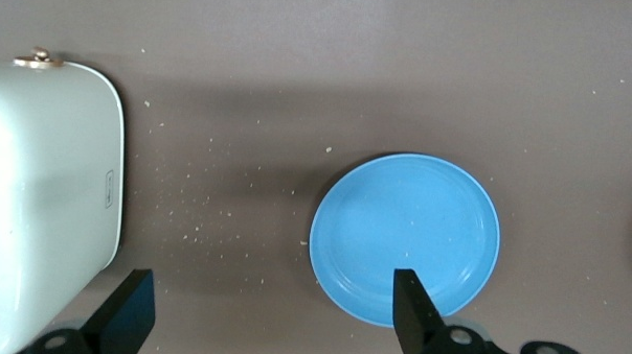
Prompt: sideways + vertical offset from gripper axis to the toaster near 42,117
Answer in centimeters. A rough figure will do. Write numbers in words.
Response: Left: eighteen centimetres and up: six centimetres

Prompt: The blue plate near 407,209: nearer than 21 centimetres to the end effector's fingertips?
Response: No

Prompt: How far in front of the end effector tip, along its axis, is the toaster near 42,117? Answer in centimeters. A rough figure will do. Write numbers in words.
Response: Fourteen centimetres

